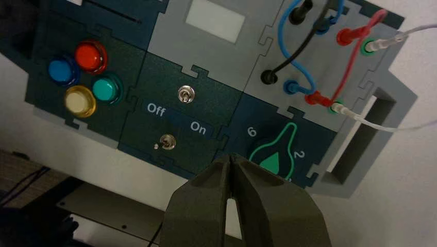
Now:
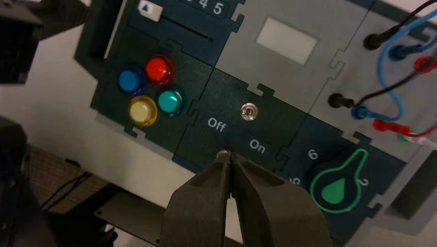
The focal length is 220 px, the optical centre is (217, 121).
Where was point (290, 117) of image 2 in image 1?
[227, 96]
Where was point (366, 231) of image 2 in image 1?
hidden
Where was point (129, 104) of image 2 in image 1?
[64, 95]
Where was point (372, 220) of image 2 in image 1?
[311, 189]
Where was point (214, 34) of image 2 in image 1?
[142, 16]
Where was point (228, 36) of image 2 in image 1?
[156, 17]
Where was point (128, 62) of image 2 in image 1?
[57, 50]
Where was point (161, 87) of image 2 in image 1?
[95, 75]
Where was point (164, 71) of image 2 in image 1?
[95, 58]
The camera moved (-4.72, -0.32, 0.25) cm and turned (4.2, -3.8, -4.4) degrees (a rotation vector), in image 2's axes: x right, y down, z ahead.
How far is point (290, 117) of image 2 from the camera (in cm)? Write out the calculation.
Match in image 1: (227, 96)
Lens distortion: small
Without the rotation = (227, 96) rotated by (-4.2, 3.8, 4.4) degrees = (243, 114)
Shift in x = 243 - 290 = -47 px
Pixels from centre = 243 - 217 = 26 px
Depth = (focal length × move right - pixels from centre × move ahead) / shift = (220 × (-4.72) - 26 × 0.25) / (-47) = (-1038.4 - 6.5) / (-47) = -1044.9 / (-47) = 22.2 cm
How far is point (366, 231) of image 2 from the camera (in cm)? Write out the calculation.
Match in image 1: hidden, so can't triangulate
Depth by eye ≈ 22.2 cm
